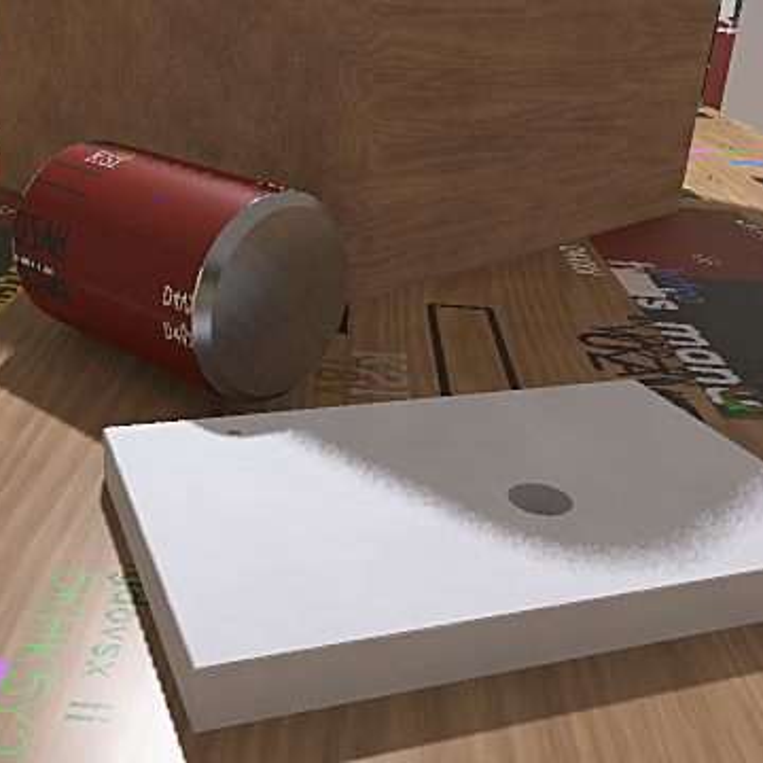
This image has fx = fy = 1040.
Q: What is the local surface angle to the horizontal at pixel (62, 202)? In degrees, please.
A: 54 degrees
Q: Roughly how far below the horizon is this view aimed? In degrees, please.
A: 22 degrees
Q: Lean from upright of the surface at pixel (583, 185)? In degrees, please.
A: 0 degrees
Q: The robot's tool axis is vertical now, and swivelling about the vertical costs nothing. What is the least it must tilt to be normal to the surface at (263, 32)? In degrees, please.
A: 90 degrees
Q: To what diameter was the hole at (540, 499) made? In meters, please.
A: 0.017 m
